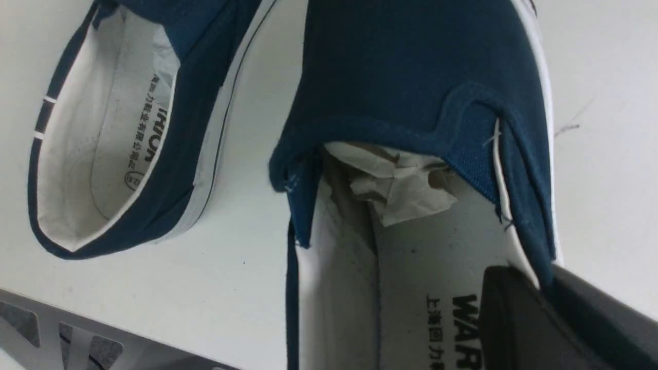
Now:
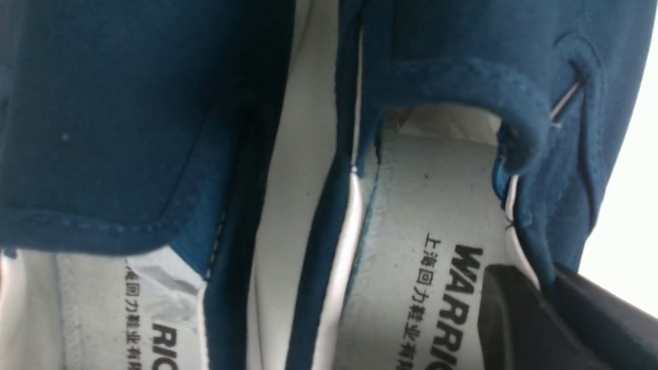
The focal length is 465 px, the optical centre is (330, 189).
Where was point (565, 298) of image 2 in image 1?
on the gripper
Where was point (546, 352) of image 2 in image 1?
on the gripper
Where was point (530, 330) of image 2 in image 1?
on the gripper
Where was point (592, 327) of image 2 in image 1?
on the gripper
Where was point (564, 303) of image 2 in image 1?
on the gripper
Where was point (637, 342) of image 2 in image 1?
on the gripper
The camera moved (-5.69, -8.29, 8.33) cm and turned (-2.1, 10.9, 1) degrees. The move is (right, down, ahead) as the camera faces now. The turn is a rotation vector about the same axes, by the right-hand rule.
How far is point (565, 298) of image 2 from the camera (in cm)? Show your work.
Match in image 1: it moves with the camera, so can't triangulate
Estimated depth ≈ 9.9 cm
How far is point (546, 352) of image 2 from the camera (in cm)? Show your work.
Match in image 1: it moves with the camera, so can't triangulate
Estimated depth ≈ 8.4 cm
